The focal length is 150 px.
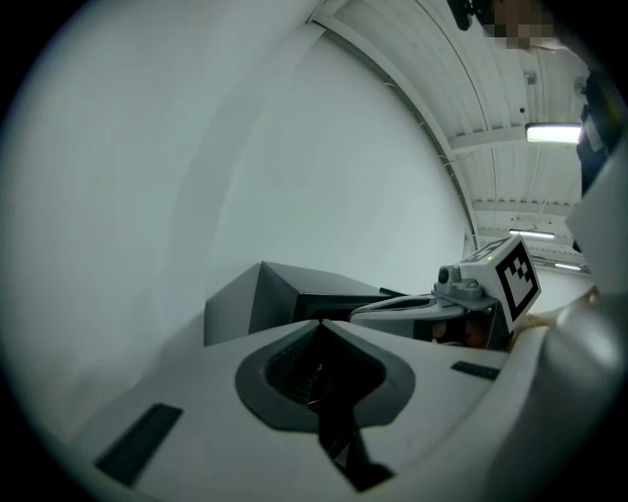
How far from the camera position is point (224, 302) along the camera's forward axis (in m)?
0.492

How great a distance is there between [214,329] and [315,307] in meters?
0.500

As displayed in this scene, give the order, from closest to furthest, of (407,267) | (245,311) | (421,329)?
1. (421,329)
2. (245,311)
3. (407,267)

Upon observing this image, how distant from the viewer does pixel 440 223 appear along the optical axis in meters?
1.496

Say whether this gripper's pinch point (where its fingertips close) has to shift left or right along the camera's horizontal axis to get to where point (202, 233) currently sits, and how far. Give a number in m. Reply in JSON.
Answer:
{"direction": "left", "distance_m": 0.353}

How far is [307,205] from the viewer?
0.626 meters

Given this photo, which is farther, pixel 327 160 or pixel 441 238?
pixel 441 238

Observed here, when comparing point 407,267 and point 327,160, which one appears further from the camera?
point 407,267

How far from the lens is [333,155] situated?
661mm

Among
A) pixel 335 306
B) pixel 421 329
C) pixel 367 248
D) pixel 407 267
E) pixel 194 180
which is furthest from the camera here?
pixel 407 267

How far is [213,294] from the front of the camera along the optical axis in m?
0.470

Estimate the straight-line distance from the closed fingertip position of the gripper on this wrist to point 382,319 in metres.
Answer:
0.064

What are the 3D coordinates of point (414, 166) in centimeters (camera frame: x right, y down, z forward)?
(86.5, -72.9, 107.7)

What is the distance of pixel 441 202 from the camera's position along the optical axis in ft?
4.877

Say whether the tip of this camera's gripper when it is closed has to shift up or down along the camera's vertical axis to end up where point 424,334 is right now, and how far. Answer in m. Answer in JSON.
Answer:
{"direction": "down", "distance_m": 0.031}

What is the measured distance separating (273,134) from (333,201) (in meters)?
0.395

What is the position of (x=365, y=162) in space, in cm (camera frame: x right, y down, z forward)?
(28.4, -50.4, 77.5)

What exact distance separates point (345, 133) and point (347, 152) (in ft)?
0.381

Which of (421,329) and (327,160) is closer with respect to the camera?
(421,329)

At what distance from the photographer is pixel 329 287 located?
1.110 feet

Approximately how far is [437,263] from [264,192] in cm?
203.9

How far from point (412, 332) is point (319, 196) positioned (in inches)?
24.60

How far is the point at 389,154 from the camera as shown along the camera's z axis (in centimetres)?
88.3

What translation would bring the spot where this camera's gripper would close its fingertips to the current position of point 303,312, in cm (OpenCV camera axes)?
(-3.2, 6.3, 14.5)

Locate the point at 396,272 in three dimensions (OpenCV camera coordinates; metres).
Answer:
(0.610, 0.182, 1.043)

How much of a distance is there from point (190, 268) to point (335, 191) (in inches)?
26.04

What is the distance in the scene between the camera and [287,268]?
509 millimetres
